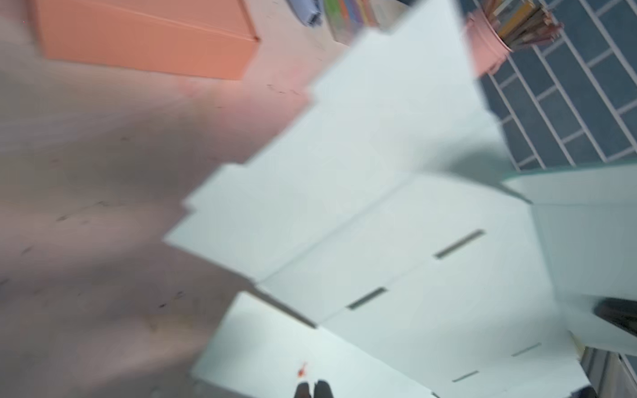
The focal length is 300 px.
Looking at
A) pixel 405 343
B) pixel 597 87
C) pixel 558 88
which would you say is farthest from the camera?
pixel 558 88

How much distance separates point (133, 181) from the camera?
0.20 m

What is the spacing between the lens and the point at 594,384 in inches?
18.35

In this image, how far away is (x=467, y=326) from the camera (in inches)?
6.49

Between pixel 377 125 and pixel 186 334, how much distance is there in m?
0.17

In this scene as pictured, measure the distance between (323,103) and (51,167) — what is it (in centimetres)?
19.2

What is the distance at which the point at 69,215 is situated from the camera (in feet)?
0.57

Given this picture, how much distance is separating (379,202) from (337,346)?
0.09m

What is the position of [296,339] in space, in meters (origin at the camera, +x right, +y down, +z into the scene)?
(-0.010, 0.061, 0.136)

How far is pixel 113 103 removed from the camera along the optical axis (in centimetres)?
21.7

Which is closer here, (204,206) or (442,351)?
(204,206)

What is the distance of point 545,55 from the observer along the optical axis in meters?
0.62

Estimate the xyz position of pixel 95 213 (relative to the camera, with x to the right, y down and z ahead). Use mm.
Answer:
(-136, 8, 181)

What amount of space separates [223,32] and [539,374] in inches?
13.74

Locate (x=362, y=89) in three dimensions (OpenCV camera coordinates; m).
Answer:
(0.010, -0.024, 0.073)

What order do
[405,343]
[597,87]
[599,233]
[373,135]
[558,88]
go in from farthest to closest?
[558,88]
[597,87]
[405,343]
[599,233]
[373,135]

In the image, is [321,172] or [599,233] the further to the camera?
[599,233]

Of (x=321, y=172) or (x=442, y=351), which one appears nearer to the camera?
(x=321, y=172)

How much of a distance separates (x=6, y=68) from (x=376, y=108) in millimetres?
242

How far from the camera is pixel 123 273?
0.576 ft

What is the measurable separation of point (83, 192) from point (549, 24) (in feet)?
2.11

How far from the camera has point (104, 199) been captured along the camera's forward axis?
7.36 inches

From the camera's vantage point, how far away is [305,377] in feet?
0.47
